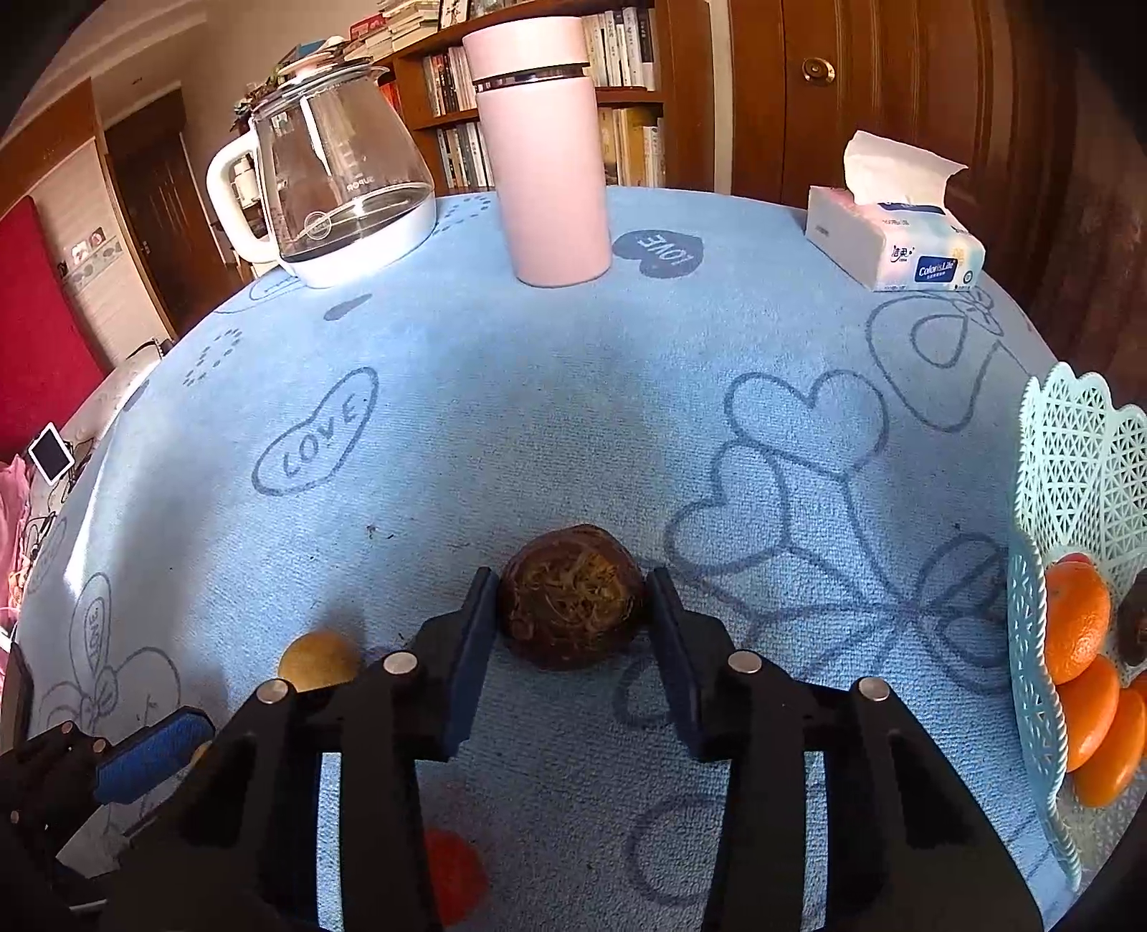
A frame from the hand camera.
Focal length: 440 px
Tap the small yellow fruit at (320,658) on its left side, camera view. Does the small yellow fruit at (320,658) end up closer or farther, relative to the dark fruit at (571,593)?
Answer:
Closer.
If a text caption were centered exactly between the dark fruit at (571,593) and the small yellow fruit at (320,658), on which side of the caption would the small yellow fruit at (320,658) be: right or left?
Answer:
Left.
